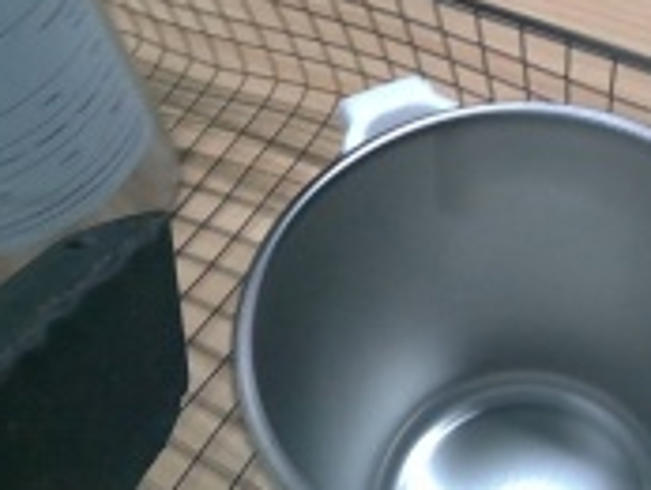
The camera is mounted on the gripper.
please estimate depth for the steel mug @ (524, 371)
around 193 mm
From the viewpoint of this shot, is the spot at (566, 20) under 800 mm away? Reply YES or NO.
YES
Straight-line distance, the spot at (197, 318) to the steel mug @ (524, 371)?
around 109 mm
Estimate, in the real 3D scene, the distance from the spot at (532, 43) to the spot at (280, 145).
around 104 mm
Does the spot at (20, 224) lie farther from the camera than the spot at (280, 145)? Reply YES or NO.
NO
